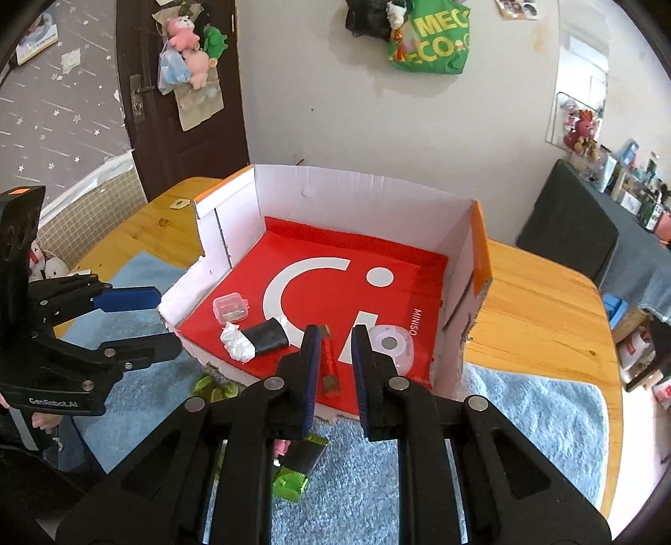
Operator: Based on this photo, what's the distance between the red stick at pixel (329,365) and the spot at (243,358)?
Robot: 7.8 cm
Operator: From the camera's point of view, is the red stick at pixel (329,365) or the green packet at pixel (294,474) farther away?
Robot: The red stick
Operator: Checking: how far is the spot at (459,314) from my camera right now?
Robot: 20.6 cm
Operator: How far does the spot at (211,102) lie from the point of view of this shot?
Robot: 104.7 cm
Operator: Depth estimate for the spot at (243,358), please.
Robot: 21.6 cm
